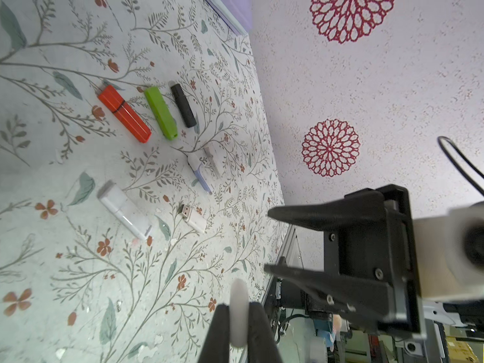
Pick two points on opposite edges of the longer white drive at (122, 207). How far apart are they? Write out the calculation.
Physical size ≈ 5.6 cm
Opposite edges: (102, 187), (149, 235)
Apparent size = √((149 - 102)² + (235 - 187)²) = 67 px
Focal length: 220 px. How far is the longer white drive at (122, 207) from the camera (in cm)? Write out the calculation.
Depth = focal length × physical size / apparent size = 220 × 5.6 / 67 = 18.4 cm
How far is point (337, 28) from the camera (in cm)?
60.0
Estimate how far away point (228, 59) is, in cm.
44.5
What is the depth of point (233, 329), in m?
0.081
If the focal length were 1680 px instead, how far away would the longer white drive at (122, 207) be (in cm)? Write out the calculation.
Depth = focal length × physical size / apparent size = 1680 × 5.6 / 67 = 140.4 cm
